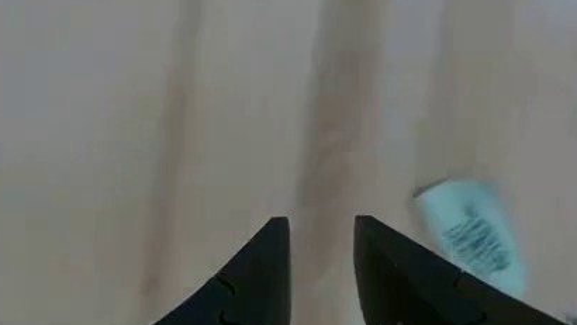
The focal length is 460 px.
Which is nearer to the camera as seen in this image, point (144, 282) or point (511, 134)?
point (144, 282)

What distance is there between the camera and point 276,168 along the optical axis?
0.520 feet

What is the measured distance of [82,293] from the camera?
0.468 feet

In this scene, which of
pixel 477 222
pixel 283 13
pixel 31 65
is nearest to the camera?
pixel 31 65

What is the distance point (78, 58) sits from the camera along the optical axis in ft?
0.46

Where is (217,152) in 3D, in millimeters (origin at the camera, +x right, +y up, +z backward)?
(-24, 3, -152)

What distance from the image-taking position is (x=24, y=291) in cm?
13.8

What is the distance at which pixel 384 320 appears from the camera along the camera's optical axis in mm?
85

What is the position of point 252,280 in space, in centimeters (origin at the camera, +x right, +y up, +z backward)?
(-0.6, -1.9, -7.3)

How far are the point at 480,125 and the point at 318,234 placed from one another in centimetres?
7.9

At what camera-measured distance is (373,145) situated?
0.554ft

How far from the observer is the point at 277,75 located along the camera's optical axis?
0.515ft

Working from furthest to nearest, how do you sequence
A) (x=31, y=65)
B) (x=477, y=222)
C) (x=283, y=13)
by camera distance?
(x=477, y=222) > (x=283, y=13) > (x=31, y=65)

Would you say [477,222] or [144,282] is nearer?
[144,282]

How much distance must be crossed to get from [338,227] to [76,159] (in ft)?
0.30

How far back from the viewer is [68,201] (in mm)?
140

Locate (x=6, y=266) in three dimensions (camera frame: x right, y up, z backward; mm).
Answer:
(-86, -32, -136)

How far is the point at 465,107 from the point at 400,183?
4.0cm

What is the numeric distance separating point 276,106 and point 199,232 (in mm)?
50

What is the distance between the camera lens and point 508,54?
0.18m

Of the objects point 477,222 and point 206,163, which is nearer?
point 206,163

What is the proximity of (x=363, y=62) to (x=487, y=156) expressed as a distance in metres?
0.07

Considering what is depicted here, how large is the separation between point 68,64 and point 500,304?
0.433 feet
